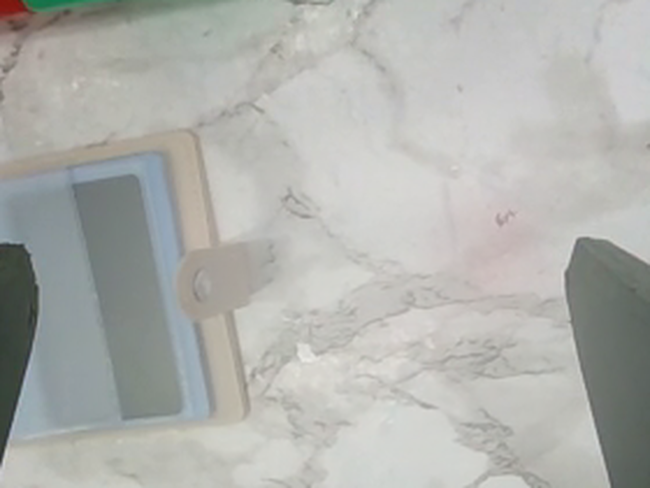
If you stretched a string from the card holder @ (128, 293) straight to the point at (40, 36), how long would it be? approximately 9.8 cm
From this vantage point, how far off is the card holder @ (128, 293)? approximately 32.4 cm
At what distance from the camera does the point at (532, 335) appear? approximately 30.2 cm
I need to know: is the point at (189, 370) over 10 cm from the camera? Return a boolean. true
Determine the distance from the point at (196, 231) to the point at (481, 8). approximately 12.3 cm
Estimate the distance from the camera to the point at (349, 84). approximately 30.1 cm
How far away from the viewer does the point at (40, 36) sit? approximately 32.4 cm
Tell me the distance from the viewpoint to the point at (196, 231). approximately 31.9 cm
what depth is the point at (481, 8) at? approximately 28.7 cm
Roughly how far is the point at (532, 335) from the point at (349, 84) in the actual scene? approximately 10.2 cm
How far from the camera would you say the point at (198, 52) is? approximately 31.1 cm
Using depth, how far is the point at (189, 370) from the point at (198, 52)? approximately 11.1 cm
